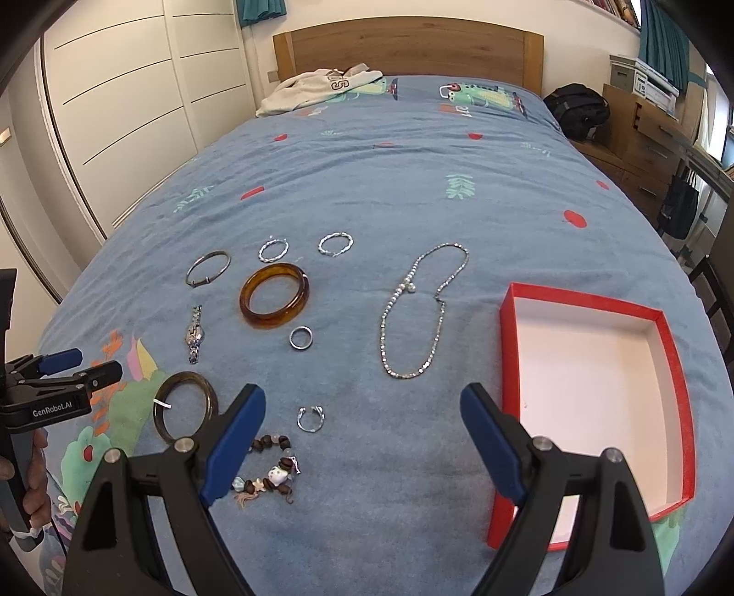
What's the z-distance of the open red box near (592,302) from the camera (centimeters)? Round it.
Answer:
20 cm
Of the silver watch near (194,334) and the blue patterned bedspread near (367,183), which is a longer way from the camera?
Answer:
the blue patterned bedspread
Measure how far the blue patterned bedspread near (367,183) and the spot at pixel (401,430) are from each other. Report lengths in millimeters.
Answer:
372 mm
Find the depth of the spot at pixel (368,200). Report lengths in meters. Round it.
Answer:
0.38 m
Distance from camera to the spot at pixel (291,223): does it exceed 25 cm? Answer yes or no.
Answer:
yes
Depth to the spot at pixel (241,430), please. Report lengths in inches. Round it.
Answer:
3 in
